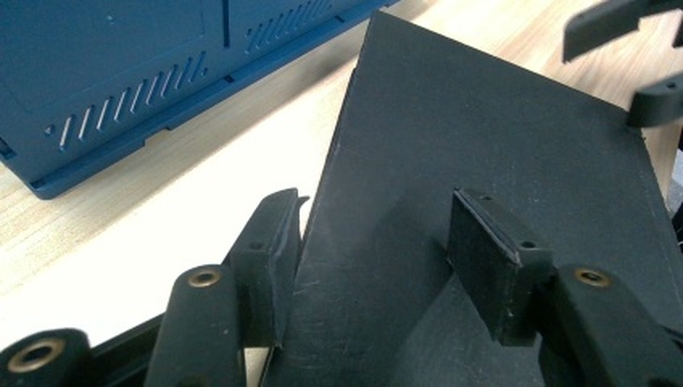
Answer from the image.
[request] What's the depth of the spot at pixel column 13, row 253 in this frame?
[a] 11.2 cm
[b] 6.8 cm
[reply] [a] 11.2 cm
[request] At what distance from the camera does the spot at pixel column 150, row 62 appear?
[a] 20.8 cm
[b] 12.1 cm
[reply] [b] 12.1 cm
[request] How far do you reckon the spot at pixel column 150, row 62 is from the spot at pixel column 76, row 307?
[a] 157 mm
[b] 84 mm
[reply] [b] 84 mm
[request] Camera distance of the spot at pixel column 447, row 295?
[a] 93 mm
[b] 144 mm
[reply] [a] 93 mm
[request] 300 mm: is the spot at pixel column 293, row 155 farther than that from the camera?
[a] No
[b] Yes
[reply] [a] No
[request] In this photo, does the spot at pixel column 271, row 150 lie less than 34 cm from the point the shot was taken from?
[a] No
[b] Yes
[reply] [b] Yes
